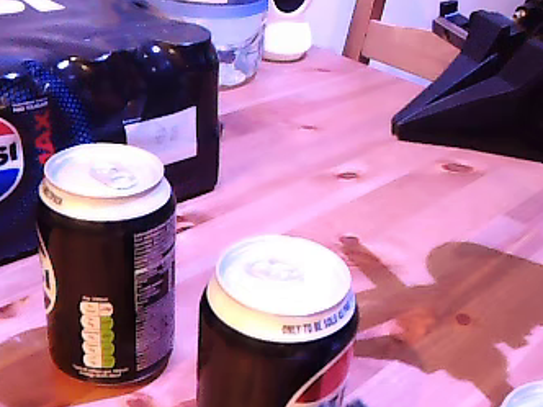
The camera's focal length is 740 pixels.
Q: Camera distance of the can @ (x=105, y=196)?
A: 33.3 centimeters from the camera.
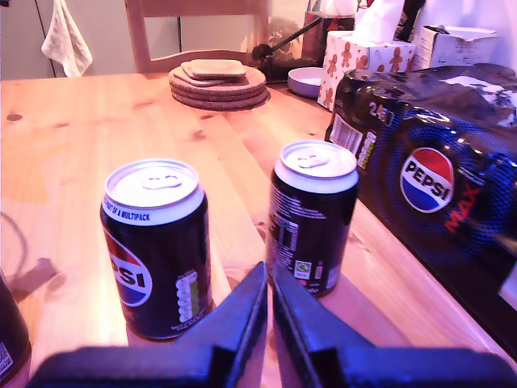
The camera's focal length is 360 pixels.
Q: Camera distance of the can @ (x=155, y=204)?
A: 20.3 centimeters from the camera.
